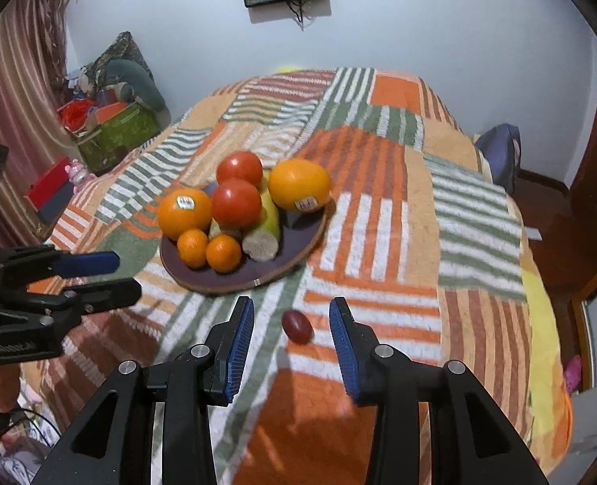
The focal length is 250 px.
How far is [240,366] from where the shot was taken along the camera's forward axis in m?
0.079

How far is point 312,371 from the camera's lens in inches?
6.10

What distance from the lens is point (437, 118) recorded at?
41.6cm

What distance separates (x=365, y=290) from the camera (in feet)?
0.672

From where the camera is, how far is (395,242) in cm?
22.0

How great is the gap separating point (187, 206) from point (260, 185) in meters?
0.080

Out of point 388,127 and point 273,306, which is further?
point 388,127

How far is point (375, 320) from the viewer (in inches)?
6.94

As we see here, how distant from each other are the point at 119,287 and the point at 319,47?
135.0 centimetres

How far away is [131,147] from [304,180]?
1534mm

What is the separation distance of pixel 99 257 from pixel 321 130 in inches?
15.11

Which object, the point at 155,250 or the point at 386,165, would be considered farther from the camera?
the point at 386,165

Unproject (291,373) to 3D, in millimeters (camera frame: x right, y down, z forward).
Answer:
(-4, 91, 156)

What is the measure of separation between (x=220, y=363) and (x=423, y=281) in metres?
0.190

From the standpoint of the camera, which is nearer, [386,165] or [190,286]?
[190,286]

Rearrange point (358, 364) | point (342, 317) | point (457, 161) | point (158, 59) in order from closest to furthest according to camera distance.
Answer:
point (358, 364), point (342, 317), point (457, 161), point (158, 59)

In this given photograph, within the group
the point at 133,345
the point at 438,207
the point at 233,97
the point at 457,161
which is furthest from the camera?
the point at 233,97

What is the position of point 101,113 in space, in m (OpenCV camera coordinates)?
(-1.143, -0.767, 0.955)

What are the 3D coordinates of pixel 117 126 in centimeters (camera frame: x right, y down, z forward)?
(-108.5, -71.1, 107.5)

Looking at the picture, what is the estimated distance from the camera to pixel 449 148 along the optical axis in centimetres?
37.1

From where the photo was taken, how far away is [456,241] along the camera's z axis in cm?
21.2

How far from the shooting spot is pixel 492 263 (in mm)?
200

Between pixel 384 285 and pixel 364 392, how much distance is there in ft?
0.492
